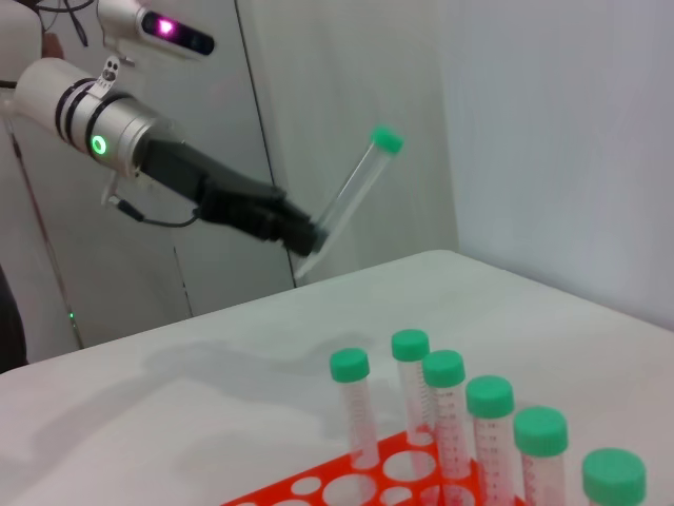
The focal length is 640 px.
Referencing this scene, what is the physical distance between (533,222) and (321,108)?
0.823 m

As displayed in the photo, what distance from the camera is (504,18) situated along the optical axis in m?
0.708

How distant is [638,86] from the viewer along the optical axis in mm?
572

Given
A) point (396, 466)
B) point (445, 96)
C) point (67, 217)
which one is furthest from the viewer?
point (67, 217)

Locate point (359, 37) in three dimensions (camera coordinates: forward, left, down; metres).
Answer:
(1.231, -0.031, -0.418)

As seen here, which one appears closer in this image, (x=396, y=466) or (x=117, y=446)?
(x=396, y=466)

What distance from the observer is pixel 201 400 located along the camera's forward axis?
613 millimetres

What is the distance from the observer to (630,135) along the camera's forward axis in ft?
1.954

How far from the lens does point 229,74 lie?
1.810 metres

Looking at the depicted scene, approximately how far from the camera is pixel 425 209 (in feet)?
3.886

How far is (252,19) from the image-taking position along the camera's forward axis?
5.624 feet

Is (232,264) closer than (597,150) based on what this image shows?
No

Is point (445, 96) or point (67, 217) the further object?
point (67, 217)

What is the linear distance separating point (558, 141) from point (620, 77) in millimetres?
108

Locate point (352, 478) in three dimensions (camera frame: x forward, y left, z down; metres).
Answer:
(0.385, -0.005, 0.134)

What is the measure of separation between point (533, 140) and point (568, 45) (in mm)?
116

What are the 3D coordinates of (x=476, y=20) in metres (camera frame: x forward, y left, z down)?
(0.754, -0.156, -0.275)

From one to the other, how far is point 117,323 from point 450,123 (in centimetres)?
136.6

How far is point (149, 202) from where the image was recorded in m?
1.854

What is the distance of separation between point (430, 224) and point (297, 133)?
61.0cm

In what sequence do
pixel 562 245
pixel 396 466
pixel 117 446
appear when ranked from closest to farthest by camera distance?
pixel 396 466 → pixel 117 446 → pixel 562 245

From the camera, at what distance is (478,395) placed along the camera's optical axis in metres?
0.300

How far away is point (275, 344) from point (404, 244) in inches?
24.53
